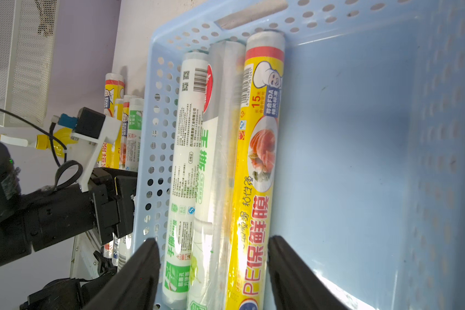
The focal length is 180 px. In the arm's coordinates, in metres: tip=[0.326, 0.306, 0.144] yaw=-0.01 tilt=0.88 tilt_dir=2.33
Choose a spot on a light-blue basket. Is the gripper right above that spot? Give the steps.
Light-blue basket: at (351, 151)
Where the gripper would land: (291, 207)
Error right in the picture ≈ 0.053 m
Error up in the picture ≈ 0.053 m
Picture right, in the arm's axes = (cos(yaw), sin(yaw)) = (cos(-0.01), sin(-0.01)) = (1.000, -0.010)
Picture up, in the arm's axes = (-sin(yaw), cos(yaw)) = (0.010, 1.000)
Move = error right × picture right + error up × picture up = 0.053 × (1.000, -0.010) + 0.053 × (0.010, 1.000) = (0.054, 0.052) m
New position = tip + move = (0.326, 0.306) + (0.054, 0.052) = (0.380, 0.358) m
Distance to move = √(0.054² + 0.052²) = 0.075 m
Lined up (within 0.02 m)? 0.075 ≥ 0.02, so no
